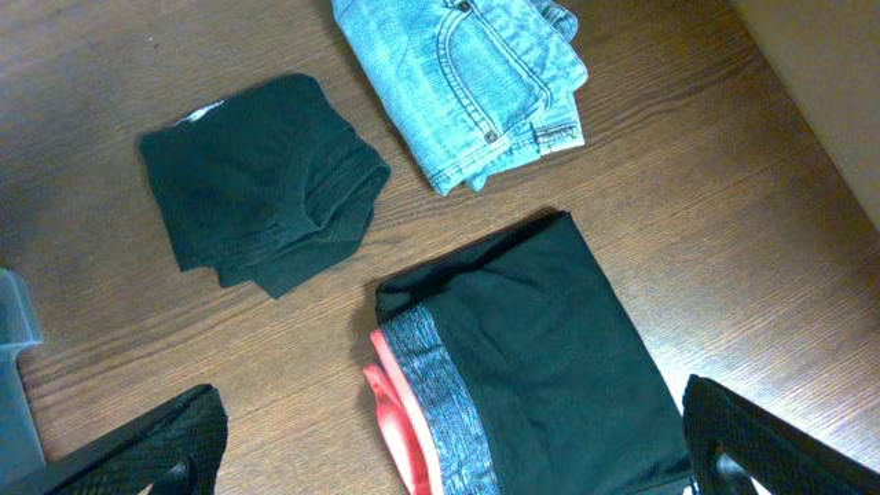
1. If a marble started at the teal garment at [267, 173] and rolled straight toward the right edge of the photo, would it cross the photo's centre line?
Yes.
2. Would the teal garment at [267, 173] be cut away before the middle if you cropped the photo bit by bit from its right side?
No.
